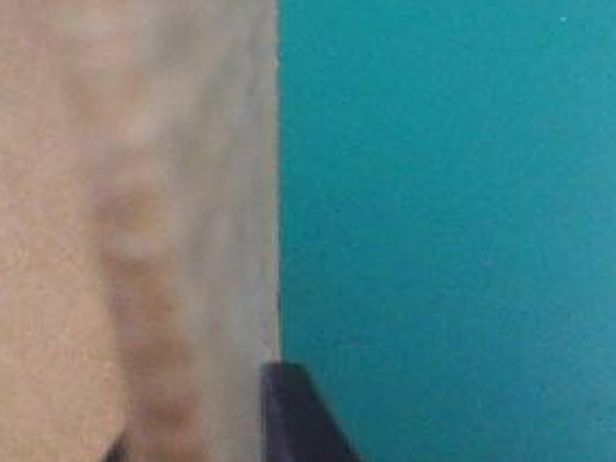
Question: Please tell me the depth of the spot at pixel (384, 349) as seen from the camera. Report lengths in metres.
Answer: 0.424 m

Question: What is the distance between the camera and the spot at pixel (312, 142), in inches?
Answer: 18.8 in

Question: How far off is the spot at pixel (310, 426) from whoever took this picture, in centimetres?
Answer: 10.4 cm

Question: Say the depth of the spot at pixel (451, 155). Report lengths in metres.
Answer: 0.443 m

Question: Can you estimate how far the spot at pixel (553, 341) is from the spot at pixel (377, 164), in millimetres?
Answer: 107 mm

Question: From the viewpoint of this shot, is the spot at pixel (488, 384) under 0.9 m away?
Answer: yes

